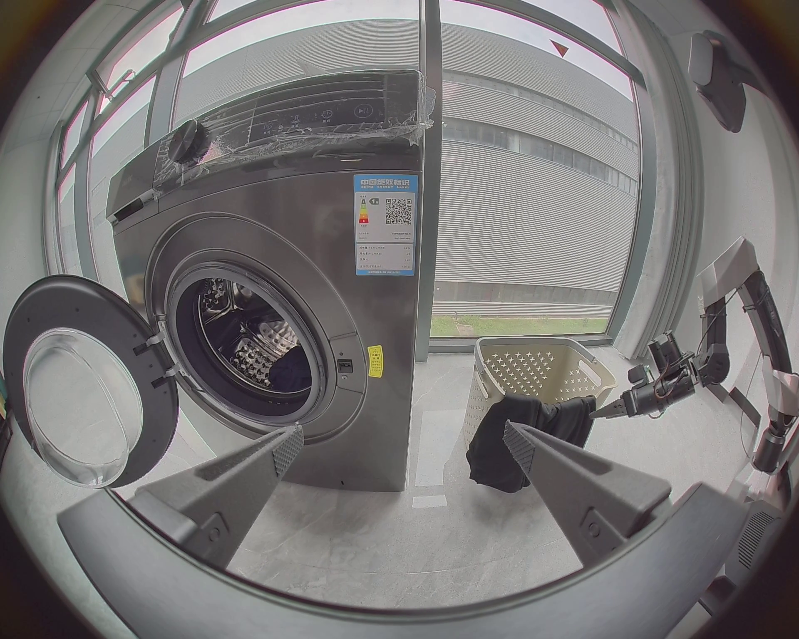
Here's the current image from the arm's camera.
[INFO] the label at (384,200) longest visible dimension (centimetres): 10.8
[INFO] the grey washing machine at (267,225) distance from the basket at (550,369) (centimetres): 85.1
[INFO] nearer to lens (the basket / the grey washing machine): grey washing machine
